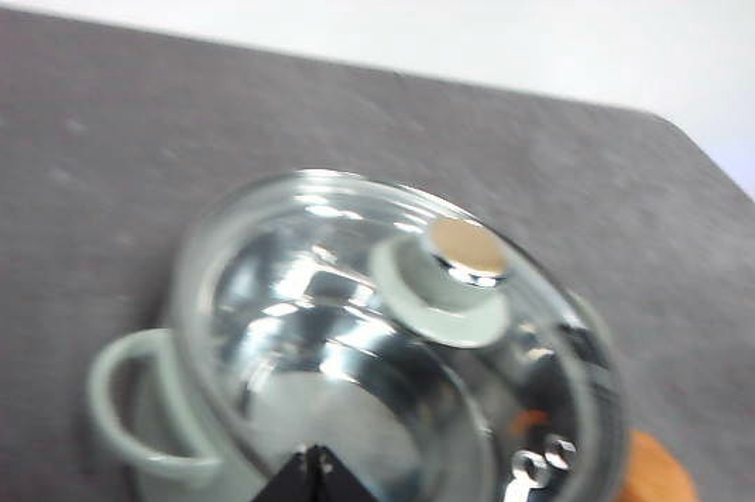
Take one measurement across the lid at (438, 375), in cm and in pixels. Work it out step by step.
Real size: about 23.8 cm
Endpoints: (183, 255), (621, 461)
Size in the image = sqrt((621 - 183)^2 + (461 - 255)^2) = 484 px
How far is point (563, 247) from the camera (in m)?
0.690
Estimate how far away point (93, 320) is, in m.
0.431
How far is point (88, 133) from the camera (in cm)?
55.3
